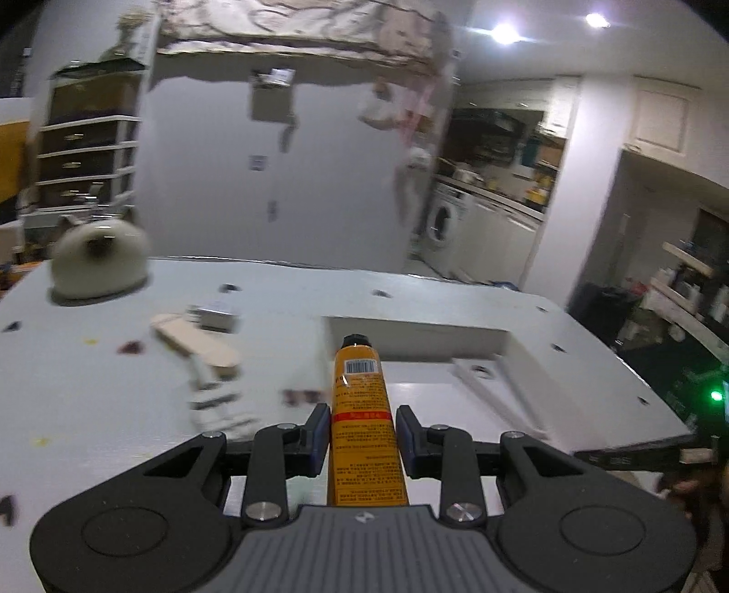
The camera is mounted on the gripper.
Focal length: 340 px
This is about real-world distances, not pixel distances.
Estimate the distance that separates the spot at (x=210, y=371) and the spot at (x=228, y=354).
Approx. 44 mm
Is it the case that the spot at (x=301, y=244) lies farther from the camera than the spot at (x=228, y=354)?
Yep
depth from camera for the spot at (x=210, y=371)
Approx. 293 mm
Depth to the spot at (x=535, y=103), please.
Approx. 1855 mm
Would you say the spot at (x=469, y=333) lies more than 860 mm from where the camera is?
Nope
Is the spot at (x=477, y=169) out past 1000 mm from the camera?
Yep
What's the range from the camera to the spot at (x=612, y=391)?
Approx. 471 mm
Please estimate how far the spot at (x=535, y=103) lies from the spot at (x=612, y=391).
Approx. 2423 mm
